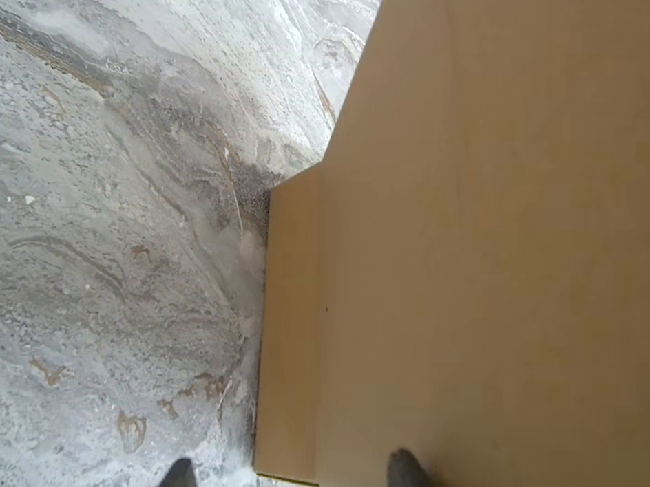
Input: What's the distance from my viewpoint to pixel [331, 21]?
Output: Roughly 382mm from the viewpoint.
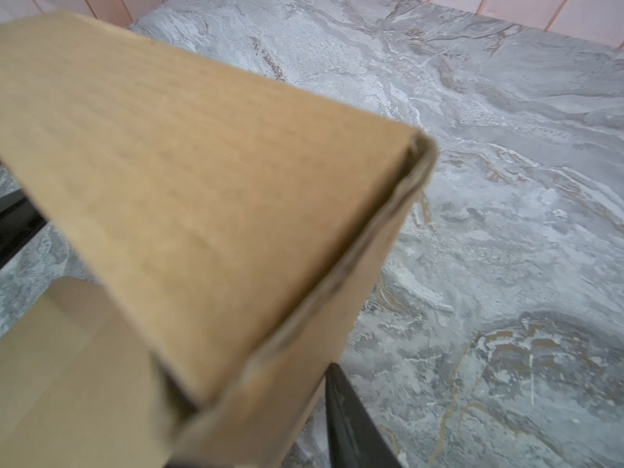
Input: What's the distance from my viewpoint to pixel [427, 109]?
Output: Roughly 281mm from the viewpoint.
